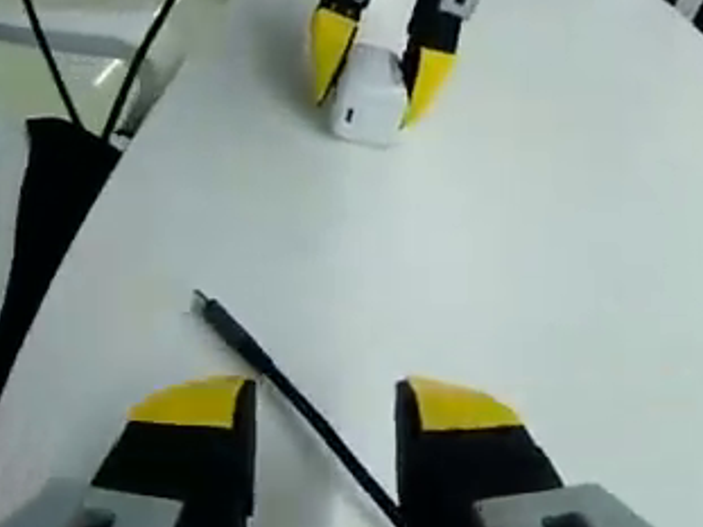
**Question:** Nearer to camera: point x=55, y=453, or the adapter seen at x=369, y=105?
Options: point x=55, y=453 | the adapter seen at x=369, y=105
**Answer:** point x=55, y=453

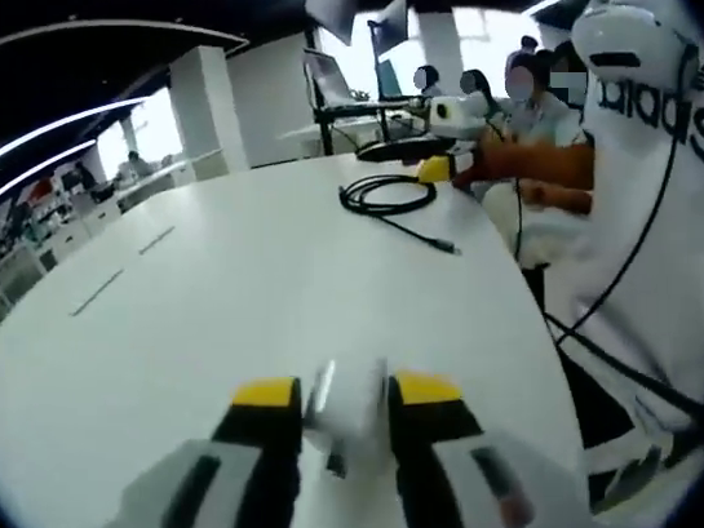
**Question:** Nearer to camera: the white desk seen at x=246, y=279, or the white charger adapter seen at x=349, y=411?
Options: the white desk | the white charger adapter
**Answer:** the white charger adapter

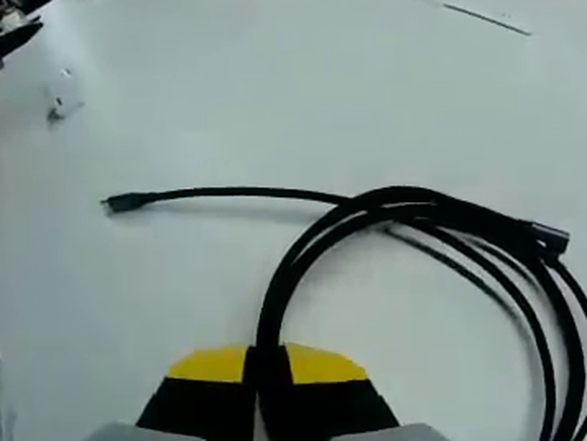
**Question:** Nearer to camera: point x=535, y=346, or the small white block seen at x=64, y=96?
Options: the small white block seen at x=64, y=96 | point x=535, y=346
**Answer:** point x=535, y=346

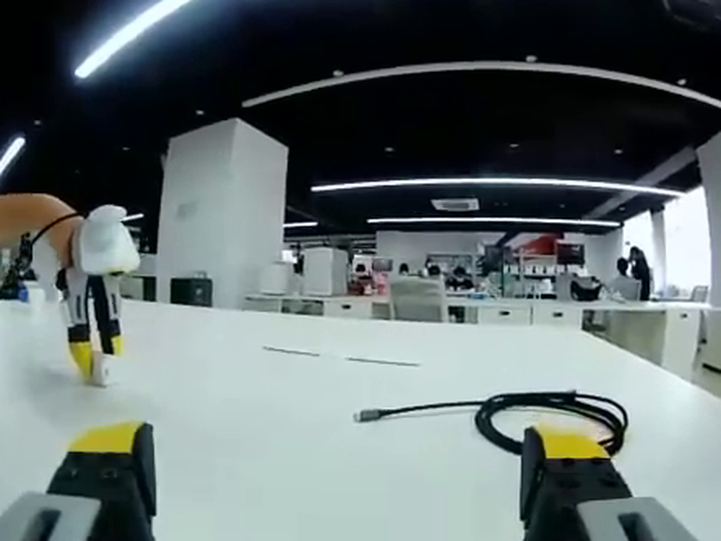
**Question:** Nearer to camera: the desk seen at x=286, y=423, or point x=137, y=57?
Options: point x=137, y=57 | the desk seen at x=286, y=423
**Answer:** the desk seen at x=286, y=423

